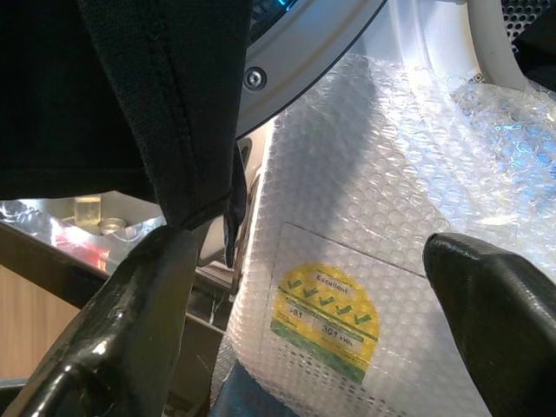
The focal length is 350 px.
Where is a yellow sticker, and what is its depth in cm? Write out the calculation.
Location: (325, 314)
Endpoints: (279, 284), (375, 342)
Apparent size = √((375 − 279)² + (342 − 284)²) = 112 px
Physical size ≈ 8.1 cm
Depth = focal length × physical size ÷ apparent size = 350 × 8.1 ÷ 112 = 25.3 cm
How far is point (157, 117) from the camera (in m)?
0.084
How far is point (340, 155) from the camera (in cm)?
21.6
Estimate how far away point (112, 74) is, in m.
0.076
